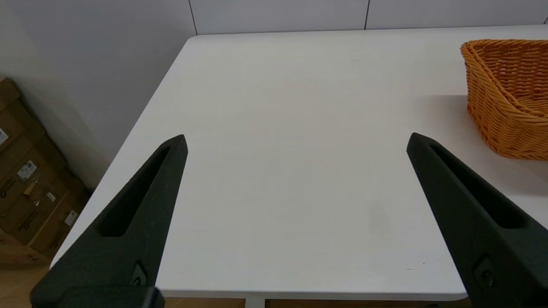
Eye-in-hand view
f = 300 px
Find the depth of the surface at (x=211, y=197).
~348 millimetres
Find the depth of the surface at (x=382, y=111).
~457 millimetres
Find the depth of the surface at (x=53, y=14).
~698 millimetres
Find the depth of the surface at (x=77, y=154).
~1034 millimetres
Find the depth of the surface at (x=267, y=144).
~412 millimetres
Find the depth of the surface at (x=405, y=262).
~279 millimetres
